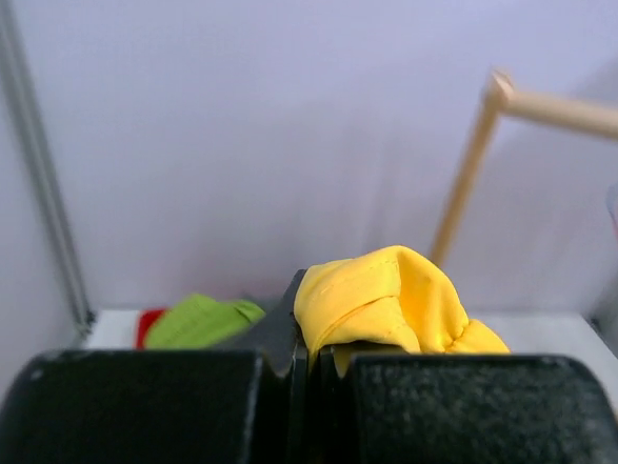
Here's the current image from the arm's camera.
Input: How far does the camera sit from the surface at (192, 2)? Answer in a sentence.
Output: I'd say 21 inches.
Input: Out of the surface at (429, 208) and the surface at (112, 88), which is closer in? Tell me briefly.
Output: The surface at (112, 88), it seems.
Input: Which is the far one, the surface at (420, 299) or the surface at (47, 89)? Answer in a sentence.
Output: The surface at (47, 89) is farther.
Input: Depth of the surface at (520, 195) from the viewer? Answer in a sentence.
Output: It's 30 inches away.
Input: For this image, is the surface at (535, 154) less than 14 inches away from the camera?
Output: no
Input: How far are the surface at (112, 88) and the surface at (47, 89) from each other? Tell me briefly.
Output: About 4 inches apart.
